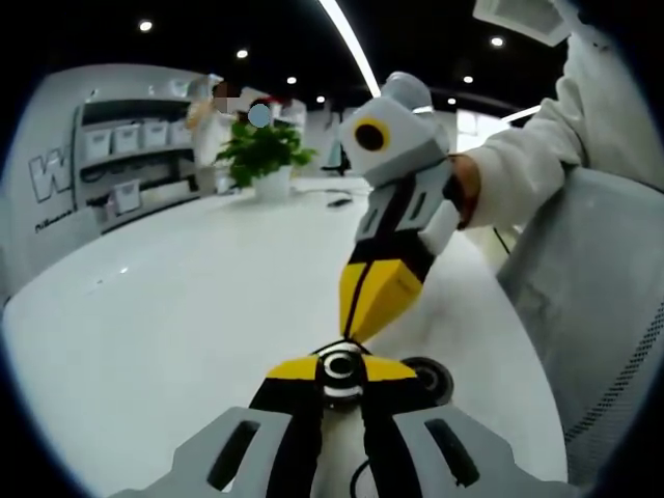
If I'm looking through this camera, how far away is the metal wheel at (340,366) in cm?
Approx. 11.5 cm.
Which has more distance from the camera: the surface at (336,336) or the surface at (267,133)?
The surface at (267,133).
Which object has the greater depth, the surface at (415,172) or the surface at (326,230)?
The surface at (326,230).
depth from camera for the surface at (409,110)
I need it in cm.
Approx. 12.7 cm.
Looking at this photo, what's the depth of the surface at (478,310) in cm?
Approx. 18.8 cm.
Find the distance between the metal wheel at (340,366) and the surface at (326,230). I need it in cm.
Approx. 32.2 cm.
